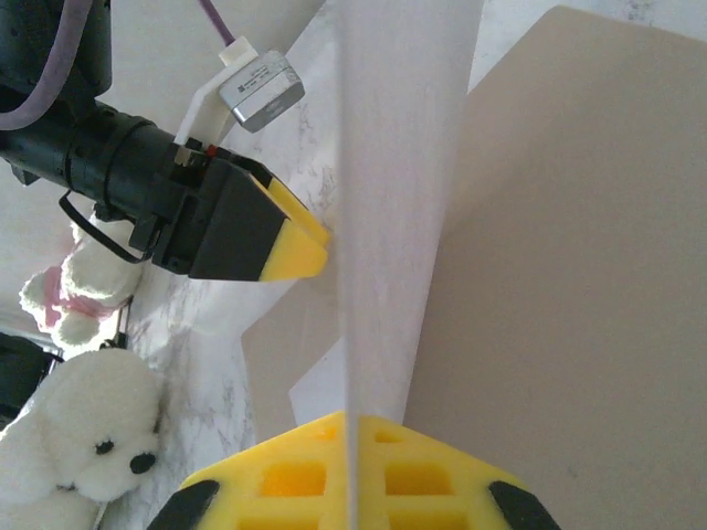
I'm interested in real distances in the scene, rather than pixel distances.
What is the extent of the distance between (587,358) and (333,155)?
26.1cm

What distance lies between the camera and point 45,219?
0.663 metres

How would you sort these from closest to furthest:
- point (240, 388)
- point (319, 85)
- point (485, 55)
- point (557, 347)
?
point (557, 347)
point (485, 55)
point (240, 388)
point (319, 85)

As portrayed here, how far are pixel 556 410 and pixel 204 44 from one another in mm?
602

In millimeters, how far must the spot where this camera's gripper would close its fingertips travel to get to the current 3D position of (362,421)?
10

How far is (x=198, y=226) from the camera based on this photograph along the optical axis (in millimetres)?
218

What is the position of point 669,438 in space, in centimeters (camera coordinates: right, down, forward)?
(9.9, 5.3, 13.4)

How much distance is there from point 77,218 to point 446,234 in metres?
0.247

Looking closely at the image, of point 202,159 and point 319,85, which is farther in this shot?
point 319,85

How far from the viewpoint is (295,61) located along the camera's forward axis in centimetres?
52.2

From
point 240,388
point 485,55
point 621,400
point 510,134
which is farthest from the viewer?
point 240,388

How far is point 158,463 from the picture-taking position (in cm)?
37.4

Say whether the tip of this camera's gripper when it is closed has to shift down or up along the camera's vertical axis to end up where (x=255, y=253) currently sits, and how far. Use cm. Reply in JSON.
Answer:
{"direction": "up", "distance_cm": 4.4}

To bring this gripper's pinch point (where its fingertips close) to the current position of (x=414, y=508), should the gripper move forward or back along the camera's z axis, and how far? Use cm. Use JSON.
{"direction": "back", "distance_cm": 3.5}

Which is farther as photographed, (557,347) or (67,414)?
(67,414)

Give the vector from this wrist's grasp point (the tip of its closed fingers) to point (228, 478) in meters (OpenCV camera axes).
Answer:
(-0.019, -0.005, -0.029)

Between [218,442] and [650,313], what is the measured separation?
287 mm

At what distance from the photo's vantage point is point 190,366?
404mm

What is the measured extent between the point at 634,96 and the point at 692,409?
0.435 ft

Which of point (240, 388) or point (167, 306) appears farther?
point (167, 306)

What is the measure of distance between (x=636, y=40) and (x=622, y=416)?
0.170m

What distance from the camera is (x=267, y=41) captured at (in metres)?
0.586

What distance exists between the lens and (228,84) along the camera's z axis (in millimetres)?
234

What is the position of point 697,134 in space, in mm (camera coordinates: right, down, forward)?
(131, -51, 164)

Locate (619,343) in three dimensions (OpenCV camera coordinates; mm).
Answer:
(96, 27, 155)

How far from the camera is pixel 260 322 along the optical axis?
34.3cm

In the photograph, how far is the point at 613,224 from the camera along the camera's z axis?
0.174 metres
